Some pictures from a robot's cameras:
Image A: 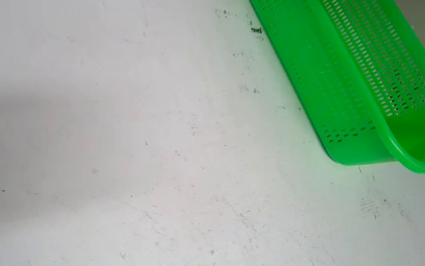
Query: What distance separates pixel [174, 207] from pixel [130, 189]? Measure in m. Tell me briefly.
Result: Roughly 0.048 m in a straight line.
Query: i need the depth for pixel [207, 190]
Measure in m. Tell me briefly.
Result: It's about 0.321 m away.
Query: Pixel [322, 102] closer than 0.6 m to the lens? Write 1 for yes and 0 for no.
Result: 1
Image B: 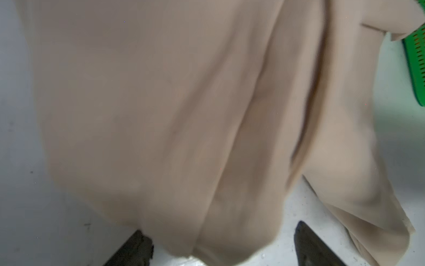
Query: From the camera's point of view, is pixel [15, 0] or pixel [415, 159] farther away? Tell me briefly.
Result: I think pixel [415, 159].
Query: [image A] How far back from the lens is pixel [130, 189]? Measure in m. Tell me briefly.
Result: About 0.267 m from the camera.
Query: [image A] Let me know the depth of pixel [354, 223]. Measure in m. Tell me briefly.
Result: Somewhere near 0.457 m.
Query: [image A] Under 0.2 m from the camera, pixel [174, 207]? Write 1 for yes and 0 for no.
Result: 0
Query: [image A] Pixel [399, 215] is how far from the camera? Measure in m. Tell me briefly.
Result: 0.535 m or so.
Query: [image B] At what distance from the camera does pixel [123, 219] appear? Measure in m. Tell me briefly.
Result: About 0.105 m.
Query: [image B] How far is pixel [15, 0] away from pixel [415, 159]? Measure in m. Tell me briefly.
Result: approx 0.488 m
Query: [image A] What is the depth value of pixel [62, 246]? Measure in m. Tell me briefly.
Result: It's about 0.216 m away.
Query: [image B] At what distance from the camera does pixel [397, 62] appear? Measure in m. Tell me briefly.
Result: It's roughly 0.301 m from the lens.
